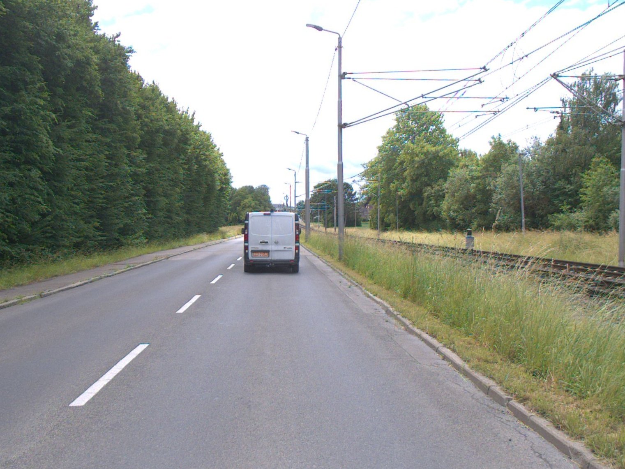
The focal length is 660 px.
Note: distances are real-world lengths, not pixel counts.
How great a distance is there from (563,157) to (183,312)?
53.2 metres

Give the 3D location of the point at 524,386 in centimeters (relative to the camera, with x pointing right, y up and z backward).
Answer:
(186, -128, -592)

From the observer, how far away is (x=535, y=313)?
7.34 meters

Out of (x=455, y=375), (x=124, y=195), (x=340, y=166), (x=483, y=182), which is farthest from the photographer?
(x=483, y=182)

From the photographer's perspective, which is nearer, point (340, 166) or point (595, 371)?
point (595, 371)

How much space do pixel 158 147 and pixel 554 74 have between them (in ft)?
104

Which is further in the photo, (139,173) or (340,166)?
(139,173)

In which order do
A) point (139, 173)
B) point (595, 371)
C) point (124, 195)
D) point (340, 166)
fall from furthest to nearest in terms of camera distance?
point (139, 173) > point (124, 195) > point (340, 166) > point (595, 371)

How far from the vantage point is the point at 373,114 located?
2611cm

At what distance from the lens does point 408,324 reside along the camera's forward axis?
1058 cm

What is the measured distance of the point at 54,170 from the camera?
87.1 ft

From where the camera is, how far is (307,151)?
186ft

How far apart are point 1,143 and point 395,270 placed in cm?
1393

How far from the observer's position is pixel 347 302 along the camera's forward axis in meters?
13.5

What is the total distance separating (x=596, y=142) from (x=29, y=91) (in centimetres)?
4952

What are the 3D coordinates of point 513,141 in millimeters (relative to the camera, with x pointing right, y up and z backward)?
(21078, 9333, -70317)

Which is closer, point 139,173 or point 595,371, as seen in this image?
point 595,371

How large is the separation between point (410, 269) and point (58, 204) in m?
18.1

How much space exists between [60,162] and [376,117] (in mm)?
12996

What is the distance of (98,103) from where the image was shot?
33.0 metres

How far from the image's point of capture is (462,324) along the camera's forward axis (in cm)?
977

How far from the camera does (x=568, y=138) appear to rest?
57811 millimetres

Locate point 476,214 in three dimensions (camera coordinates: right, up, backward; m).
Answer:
(18.11, 2.12, -73.91)
